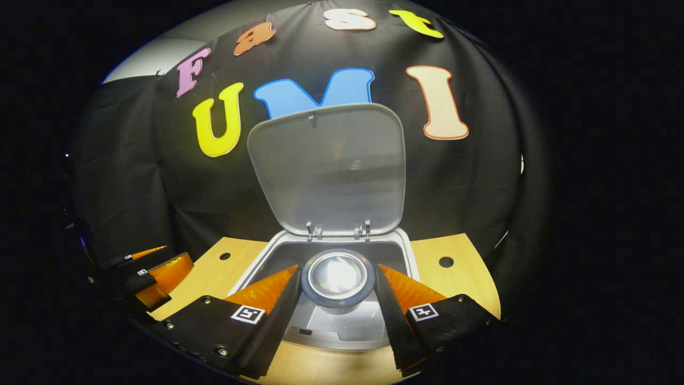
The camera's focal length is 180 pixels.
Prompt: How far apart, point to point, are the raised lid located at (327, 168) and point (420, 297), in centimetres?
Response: 18.0cm.

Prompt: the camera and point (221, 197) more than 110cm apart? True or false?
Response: False.

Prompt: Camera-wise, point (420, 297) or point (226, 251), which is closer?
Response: Point (420, 297).

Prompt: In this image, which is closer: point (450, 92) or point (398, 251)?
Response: Point (398, 251).

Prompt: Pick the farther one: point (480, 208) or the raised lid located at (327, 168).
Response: Point (480, 208).

